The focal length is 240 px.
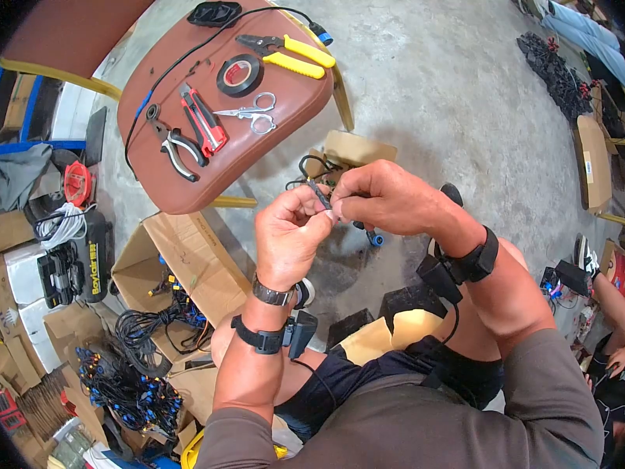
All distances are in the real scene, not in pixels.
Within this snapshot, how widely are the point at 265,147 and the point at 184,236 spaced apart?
17.75 inches

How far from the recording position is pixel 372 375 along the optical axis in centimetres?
41.8

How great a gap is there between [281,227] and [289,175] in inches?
21.24

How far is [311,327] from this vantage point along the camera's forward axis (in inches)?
12.12

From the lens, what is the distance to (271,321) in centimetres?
27.4

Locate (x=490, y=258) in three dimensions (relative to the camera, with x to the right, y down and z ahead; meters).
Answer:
(0.190, 0.025, 0.203)

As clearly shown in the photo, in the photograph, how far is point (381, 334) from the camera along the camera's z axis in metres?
0.534

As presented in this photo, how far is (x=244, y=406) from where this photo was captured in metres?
0.267

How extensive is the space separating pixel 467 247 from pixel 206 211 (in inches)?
34.24

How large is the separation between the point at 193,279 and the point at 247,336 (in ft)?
1.231

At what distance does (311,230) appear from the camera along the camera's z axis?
25.8cm

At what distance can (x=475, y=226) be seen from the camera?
0.212m

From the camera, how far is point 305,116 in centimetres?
32.0

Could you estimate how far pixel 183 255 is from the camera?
603mm

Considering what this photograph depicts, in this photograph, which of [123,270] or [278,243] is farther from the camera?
[123,270]

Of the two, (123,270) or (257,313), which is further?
(123,270)

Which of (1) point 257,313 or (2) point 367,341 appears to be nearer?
(1) point 257,313

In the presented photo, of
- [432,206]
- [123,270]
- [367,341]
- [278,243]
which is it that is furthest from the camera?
[123,270]

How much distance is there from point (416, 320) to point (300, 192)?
431 millimetres

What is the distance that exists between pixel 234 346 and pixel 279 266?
14.0 centimetres

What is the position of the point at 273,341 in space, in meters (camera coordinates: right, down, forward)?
(-0.050, 0.137, 0.285)

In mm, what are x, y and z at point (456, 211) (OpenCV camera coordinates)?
(149, -24, 216)

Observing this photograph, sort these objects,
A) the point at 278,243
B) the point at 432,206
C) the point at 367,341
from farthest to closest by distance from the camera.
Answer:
the point at 367,341, the point at 278,243, the point at 432,206
